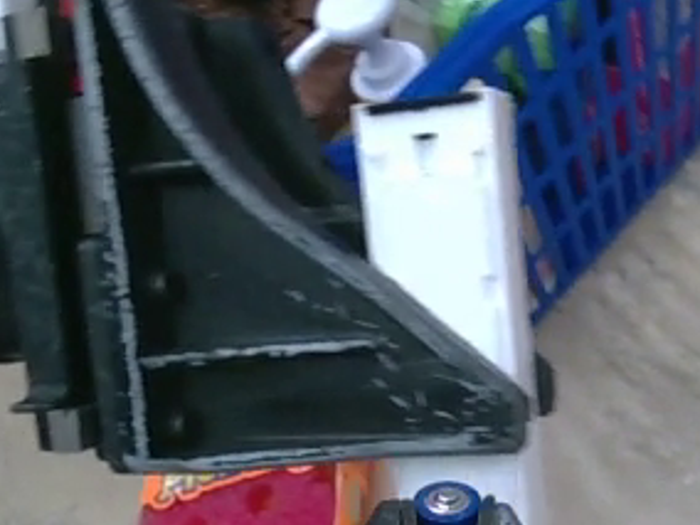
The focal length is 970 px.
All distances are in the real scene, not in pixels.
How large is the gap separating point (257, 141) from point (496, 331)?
79 mm

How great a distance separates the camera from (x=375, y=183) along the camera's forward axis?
0.206 m

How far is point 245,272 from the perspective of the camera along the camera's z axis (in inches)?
8.14

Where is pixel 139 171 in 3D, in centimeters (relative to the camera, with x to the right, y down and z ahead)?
(-4.2, -1.8, 20.5)

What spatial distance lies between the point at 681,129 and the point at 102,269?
35.5cm

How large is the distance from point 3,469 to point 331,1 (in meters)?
0.353

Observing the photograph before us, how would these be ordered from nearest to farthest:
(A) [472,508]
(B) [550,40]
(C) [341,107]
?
(A) [472,508]
(B) [550,40]
(C) [341,107]

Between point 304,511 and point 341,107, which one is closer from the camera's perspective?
point 341,107

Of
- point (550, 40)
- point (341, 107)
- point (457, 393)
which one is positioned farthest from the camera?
point (341, 107)

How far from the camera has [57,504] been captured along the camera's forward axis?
541mm

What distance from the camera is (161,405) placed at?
0.206 meters

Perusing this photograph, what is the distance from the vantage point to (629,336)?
1.509ft

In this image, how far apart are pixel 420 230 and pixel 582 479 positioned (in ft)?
0.869

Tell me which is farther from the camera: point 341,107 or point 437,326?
point 341,107

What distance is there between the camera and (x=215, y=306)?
20.9 centimetres

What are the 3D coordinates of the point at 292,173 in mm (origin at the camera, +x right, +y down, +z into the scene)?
(-13, -20, 238)

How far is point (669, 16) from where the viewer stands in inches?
15.97

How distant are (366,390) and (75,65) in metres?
0.090

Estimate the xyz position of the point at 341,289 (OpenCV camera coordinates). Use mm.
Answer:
(-1, 6, 201)

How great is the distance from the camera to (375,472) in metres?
0.471

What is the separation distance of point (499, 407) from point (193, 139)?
0.080m

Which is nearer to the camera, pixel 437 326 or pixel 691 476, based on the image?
pixel 437 326

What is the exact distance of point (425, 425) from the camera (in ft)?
0.648
